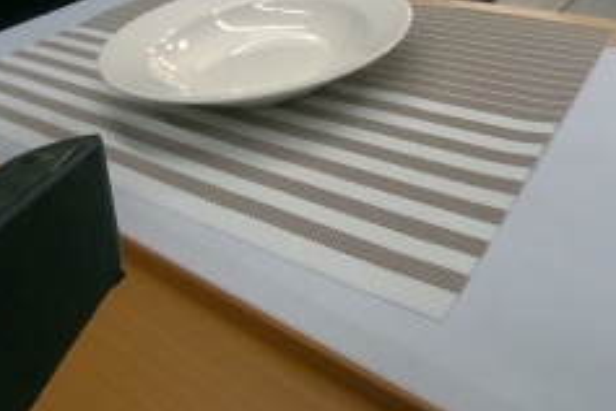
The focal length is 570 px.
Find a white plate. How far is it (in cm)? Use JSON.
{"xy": [258, 40], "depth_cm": 43.9}
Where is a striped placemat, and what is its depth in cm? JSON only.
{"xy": [365, 175], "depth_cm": 29.5}
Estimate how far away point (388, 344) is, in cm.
21.0
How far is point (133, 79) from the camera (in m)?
0.353
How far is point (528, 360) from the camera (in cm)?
19.9
